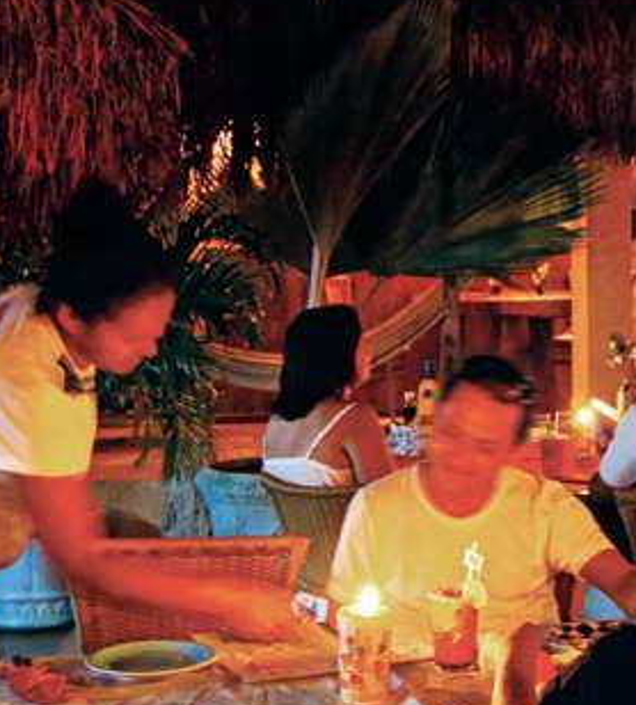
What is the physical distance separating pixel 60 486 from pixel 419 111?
3.56 meters

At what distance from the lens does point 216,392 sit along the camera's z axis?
6.43m

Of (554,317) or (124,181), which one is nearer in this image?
(124,181)

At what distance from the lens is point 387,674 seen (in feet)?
9.02

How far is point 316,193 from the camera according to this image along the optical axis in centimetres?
630

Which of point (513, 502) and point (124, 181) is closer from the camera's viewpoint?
point (513, 502)

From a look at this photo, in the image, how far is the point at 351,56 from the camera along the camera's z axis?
612 centimetres

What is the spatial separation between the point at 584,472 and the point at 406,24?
2121 mm

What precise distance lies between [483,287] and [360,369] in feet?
21.6

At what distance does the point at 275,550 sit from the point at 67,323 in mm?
888

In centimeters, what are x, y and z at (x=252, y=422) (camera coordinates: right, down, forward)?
(-46, 49, 1041)

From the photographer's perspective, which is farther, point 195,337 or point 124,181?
point 195,337

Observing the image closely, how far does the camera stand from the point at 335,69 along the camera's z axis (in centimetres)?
613

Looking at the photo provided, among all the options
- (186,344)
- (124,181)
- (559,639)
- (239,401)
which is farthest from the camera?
(239,401)

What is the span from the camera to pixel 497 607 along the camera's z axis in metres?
3.38

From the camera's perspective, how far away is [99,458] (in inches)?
290

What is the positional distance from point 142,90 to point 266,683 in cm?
192

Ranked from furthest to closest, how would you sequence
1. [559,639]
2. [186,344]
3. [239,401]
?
[239,401] > [186,344] > [559,639]

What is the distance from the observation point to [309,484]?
4831mm

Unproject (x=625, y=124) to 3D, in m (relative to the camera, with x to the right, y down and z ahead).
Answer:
(1.57, -1.16, 7.57)

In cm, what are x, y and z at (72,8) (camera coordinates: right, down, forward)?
(-58, -82, 348)

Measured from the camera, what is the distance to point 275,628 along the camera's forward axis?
3.05 meters

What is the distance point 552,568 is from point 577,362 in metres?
6.27
